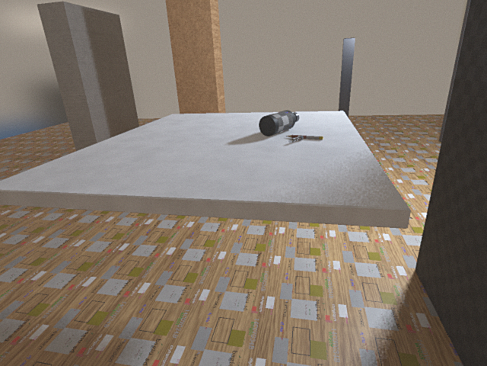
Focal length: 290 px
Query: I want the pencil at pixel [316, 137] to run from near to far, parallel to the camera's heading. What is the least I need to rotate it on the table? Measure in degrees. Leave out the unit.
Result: 64
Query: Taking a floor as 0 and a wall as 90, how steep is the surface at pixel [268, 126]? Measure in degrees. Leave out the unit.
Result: 90
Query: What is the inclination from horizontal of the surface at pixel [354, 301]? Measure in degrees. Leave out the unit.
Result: 0
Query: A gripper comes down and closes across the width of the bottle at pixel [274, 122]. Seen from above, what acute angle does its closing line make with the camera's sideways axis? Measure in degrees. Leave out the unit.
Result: 40
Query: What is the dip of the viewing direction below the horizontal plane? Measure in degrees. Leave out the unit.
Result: 22
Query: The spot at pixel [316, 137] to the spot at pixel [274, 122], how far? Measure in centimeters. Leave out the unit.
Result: 11.5
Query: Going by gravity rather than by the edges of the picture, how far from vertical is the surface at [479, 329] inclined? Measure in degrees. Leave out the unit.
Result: 0
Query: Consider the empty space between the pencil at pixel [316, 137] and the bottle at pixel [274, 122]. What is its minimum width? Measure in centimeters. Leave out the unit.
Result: 2.8
